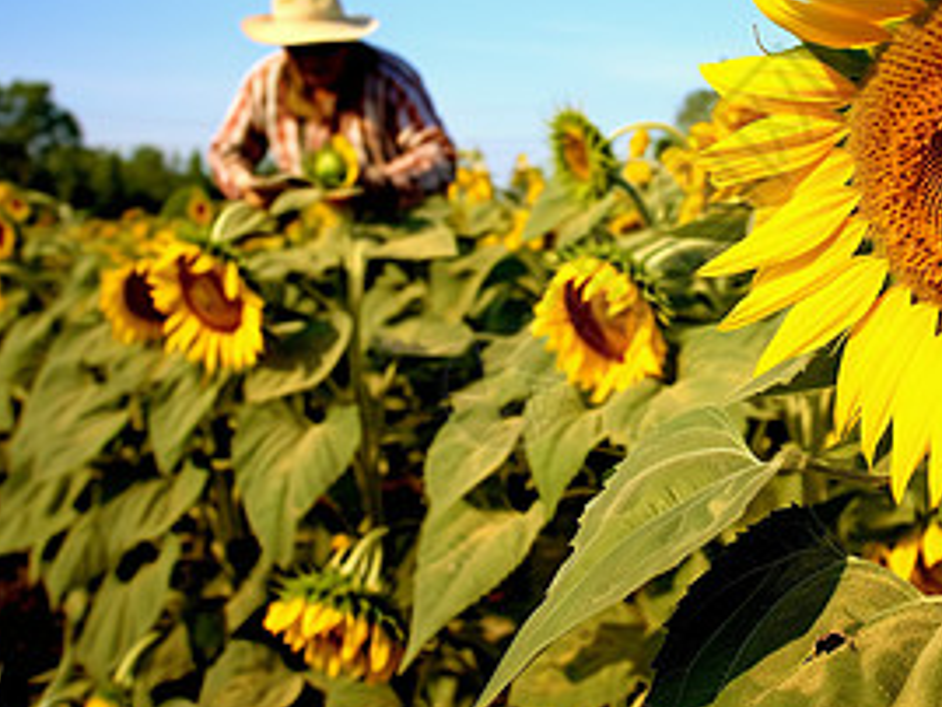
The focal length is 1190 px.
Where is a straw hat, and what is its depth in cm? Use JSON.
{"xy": [306, 19], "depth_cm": 294.0}
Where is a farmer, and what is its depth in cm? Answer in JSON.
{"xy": [330, 106], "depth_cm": 294.5}
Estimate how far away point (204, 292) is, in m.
1.795
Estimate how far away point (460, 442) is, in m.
1.460
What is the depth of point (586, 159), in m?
2.038
